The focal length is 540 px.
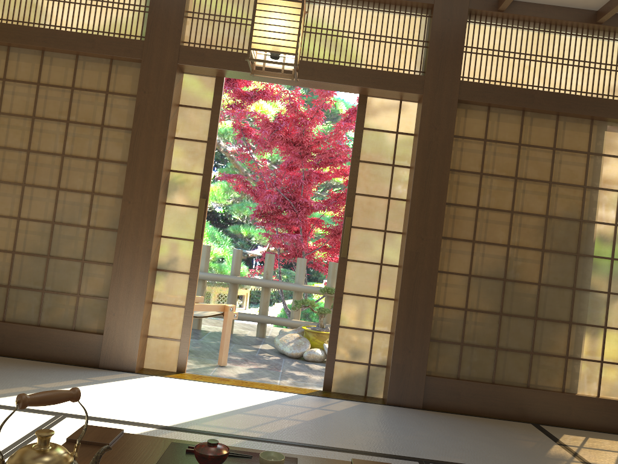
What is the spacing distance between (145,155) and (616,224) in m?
3.45

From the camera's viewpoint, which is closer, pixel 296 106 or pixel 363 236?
pixel 363 236

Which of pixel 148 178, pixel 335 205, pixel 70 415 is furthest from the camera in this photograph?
pixel 335 205

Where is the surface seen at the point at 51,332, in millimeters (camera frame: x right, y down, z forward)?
(-1841, 719, 3829)

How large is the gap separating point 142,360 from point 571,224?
3.30 m

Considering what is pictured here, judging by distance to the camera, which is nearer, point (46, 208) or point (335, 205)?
point (46, 208)

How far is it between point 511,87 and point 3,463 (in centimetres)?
379

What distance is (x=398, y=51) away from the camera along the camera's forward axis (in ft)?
13.0

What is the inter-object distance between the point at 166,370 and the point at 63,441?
1555 millimetres

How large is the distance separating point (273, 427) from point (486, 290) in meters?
1.86

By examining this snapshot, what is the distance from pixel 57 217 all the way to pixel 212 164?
119 centimetres

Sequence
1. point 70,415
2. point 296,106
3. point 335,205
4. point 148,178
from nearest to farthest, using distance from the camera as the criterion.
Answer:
point 70,415 → point 148,178 → point 296,106 → point 335,205

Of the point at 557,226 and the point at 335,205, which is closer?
the point at 557,226

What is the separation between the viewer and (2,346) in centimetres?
382

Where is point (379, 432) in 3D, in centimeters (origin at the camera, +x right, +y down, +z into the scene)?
(41, 117, 313)

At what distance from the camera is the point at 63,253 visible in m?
3.90

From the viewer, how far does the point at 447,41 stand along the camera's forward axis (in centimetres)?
387

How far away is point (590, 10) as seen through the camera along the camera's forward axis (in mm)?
3887

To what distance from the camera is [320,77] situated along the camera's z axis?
3.86 metres

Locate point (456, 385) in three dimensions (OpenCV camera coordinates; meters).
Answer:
(1.05, 1.10, 3.82)

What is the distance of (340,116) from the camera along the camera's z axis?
10.3 meters

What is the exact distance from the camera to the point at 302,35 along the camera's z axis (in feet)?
8.57

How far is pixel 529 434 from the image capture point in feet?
11.4
